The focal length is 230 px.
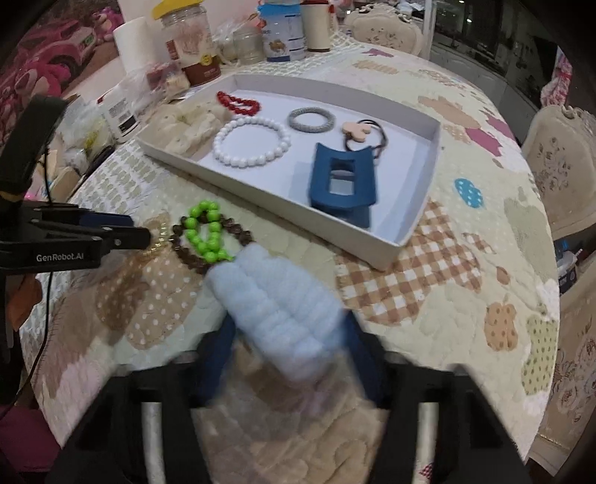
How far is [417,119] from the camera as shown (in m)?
0.21

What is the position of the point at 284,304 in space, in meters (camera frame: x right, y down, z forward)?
(-0.002, 0.025, 0.111)

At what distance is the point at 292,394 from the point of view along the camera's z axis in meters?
0.12

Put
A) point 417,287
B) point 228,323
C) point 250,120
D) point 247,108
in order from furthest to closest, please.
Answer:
point 247,108 → point 250,120 → point 417,287 → point 228,323

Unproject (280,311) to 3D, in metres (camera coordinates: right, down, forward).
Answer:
(-0.004, 0.028, 0.109)

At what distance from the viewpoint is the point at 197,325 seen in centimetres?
14.5

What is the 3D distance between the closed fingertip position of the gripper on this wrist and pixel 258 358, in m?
0.04

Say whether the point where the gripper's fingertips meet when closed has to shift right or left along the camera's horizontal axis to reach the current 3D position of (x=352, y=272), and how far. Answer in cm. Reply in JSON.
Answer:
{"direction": "right", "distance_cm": 4.3}

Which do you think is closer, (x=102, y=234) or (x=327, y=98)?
(x=102, y=234)

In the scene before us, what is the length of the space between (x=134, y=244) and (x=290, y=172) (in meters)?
0.15

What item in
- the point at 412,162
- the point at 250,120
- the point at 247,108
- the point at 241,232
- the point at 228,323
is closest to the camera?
the point at 228,323

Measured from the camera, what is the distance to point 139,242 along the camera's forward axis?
164 millimetres

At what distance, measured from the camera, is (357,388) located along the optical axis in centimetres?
11.8

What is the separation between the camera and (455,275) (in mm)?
143

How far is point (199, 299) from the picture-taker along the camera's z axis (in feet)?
0.50

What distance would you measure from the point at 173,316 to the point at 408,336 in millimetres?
165

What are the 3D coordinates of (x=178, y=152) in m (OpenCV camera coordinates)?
(-0.117, -0.108, 0.206)

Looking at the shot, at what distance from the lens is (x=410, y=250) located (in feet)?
0.51

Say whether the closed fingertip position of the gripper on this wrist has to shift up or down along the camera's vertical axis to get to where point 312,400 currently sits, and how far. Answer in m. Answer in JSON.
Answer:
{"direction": "down", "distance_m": 0.052}

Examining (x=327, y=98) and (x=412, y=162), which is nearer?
(x=412, y=162)

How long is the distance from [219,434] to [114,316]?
0.13 metres

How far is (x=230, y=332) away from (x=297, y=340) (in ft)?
0.11

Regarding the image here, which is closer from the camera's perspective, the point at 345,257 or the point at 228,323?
the point at 228,323

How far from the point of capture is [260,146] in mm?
223

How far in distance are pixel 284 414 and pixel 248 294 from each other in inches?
3.11

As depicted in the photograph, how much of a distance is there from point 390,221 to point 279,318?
0.12m

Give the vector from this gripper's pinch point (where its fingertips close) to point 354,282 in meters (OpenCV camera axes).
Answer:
(0.044, -0.017, 0.021)
